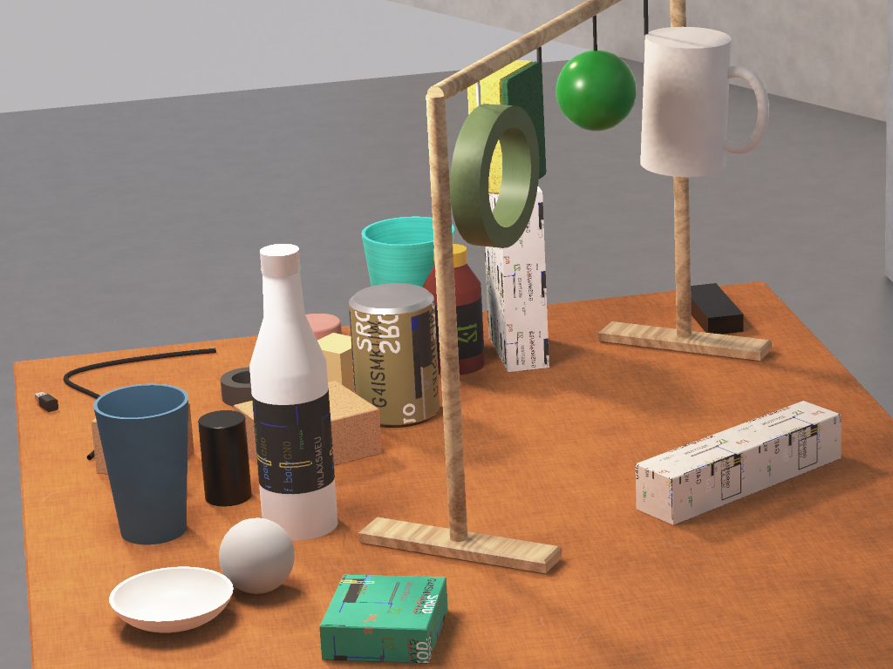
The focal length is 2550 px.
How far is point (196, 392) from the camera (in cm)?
231.6
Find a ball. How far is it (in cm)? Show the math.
Pixel: (596, 90)
Edges: (578, 54), (614, 126)
Span in the image = √((614 − 578)² + (126 − 54)²) = 80 px
Actual span ≈ 6.6 cm
Depth = focal length × actual span ÷ span in the image = 2550 × 6.6 ÷ 80 = 210.4 cm
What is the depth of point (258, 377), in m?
1.965
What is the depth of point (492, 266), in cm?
234.7
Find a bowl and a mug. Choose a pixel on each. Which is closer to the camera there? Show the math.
Bowl: at (171, 598), depth ≈ 190.5 cm
Mug: at (691, 102), depth ≈ 216.5 cm
Comparison: 190.5 < 216.5
Answer: bowl
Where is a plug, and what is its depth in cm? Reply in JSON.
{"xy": [46, 402], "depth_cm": 228.4}
